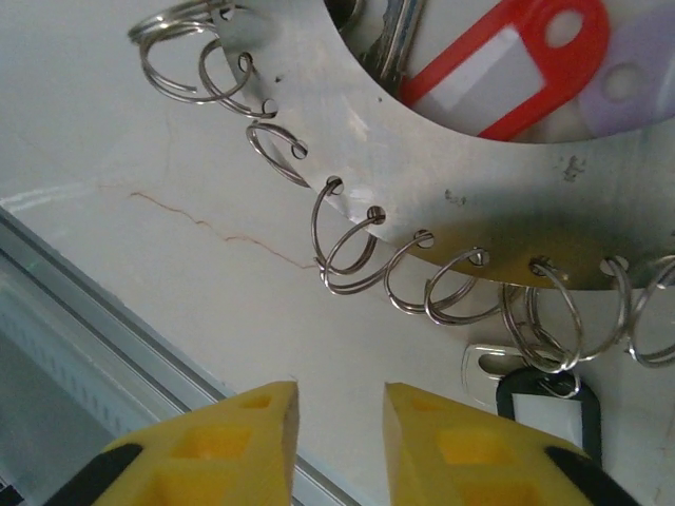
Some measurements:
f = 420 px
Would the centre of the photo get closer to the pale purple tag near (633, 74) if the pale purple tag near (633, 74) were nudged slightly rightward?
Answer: no
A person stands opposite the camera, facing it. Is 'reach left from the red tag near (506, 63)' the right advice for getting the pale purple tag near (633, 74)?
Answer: yes
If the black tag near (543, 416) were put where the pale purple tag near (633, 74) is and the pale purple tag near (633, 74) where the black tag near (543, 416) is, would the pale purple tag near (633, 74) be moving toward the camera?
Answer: no
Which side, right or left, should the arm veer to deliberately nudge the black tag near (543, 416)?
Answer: right
